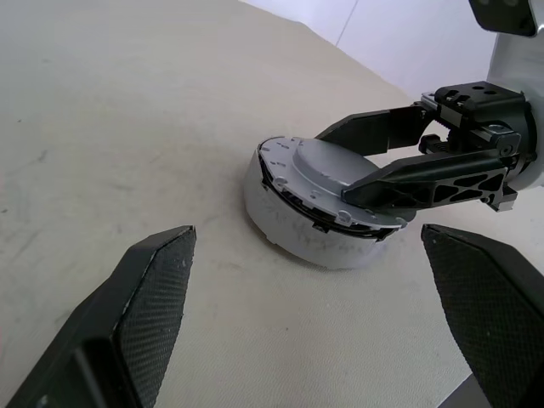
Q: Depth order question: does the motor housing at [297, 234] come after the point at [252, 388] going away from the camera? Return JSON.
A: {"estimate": true}
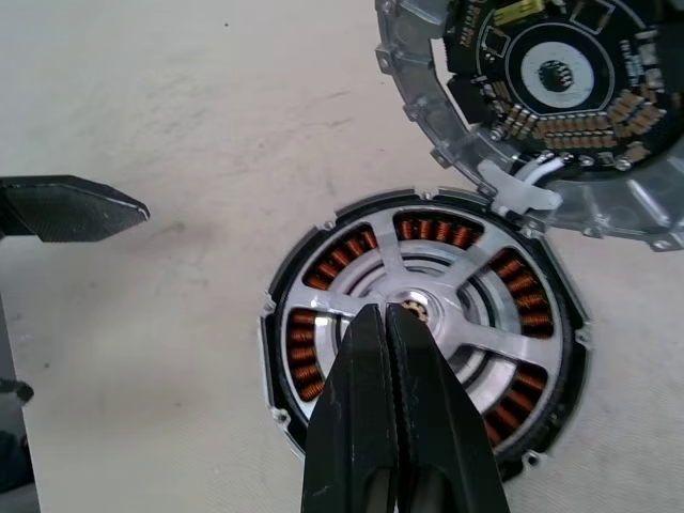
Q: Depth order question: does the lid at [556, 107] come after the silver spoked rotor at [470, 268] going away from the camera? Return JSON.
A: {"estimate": false}
